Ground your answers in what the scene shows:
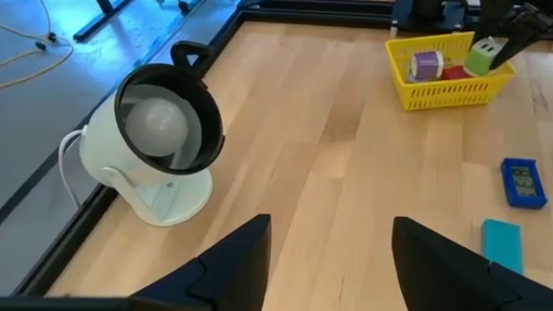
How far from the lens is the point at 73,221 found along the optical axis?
0.438 m

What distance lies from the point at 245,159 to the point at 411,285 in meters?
0.409

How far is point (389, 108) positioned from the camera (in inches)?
20.30

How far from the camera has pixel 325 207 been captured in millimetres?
418

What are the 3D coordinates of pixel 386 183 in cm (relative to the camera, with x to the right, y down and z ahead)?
(13.7, 3.5, 42.8)

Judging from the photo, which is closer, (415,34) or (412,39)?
(412,39)

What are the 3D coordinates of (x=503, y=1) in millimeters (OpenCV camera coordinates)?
(262, -178, 392)

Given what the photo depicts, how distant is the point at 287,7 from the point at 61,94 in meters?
2.003

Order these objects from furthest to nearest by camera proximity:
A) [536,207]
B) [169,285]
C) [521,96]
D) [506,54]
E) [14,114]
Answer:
[14,114] > [521,96] > [506,54] > [536,207] > [169,285]

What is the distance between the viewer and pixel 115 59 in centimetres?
244.0

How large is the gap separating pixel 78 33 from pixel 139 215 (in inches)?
111.29

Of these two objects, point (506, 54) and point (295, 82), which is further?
point (295, 82)

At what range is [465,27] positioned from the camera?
0.591 metres

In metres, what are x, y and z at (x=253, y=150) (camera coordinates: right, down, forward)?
(-0.032, -0.007, 0.499)

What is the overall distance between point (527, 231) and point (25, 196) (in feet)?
6.482

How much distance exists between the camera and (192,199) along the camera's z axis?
0.442 metres

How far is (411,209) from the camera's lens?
1.307 feet

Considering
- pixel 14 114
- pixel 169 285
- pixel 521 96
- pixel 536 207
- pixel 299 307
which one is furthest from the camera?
pixel 14 114

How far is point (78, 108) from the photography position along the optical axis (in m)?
2.118

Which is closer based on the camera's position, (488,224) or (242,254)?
(242,254)

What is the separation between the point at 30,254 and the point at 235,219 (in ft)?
4.756

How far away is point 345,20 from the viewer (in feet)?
2.228

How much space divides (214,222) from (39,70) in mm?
2610
